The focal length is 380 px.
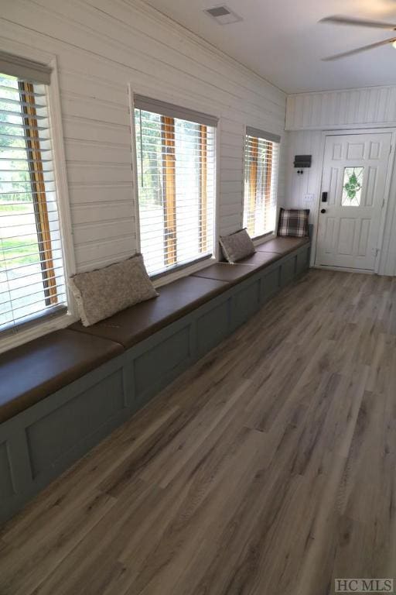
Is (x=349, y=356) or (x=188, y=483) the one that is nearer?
(x=188, y=483)

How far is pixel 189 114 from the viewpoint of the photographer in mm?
3332

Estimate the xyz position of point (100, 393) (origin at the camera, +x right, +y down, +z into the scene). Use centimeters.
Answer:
(-54, 54, 209)

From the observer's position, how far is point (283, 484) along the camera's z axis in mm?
1888

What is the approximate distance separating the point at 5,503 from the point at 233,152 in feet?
12.6

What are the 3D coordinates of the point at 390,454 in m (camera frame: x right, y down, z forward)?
(1.07, 0.87, 2.09)

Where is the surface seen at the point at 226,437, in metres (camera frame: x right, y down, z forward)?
(0.17, 0.83, 2.24)

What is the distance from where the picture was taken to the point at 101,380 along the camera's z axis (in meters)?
2.07

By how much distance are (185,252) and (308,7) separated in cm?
216

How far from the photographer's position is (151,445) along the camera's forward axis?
2.16 m

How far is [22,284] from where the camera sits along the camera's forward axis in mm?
2127

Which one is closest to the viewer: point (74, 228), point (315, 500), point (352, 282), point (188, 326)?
point (315, 500)

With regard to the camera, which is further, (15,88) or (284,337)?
(284,337)

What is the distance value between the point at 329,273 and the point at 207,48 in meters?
3.73

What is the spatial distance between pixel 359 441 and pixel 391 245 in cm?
430

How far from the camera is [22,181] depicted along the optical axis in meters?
2.02

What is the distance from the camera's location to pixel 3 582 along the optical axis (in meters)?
1.42

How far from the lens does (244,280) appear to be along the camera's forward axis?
3742 millimetres

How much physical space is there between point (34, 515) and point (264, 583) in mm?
1038

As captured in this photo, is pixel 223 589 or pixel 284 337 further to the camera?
pixel 284 337

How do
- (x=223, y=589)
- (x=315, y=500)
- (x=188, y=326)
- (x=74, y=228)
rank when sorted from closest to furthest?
(x=223, y=589), (x=315, y=500), (x=74, y=228), (x=188, y=326)

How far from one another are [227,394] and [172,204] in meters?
1.77

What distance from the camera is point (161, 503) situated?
1.78 meters
